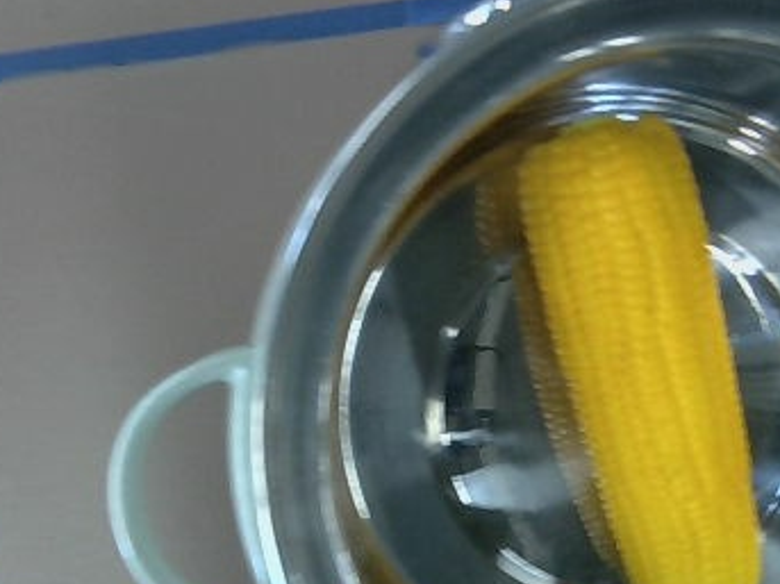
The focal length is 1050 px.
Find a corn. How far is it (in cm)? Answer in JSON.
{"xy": [612, 219], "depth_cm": 29.4}
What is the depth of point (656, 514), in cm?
30.8
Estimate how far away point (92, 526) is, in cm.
37.7
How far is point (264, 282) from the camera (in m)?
0.378
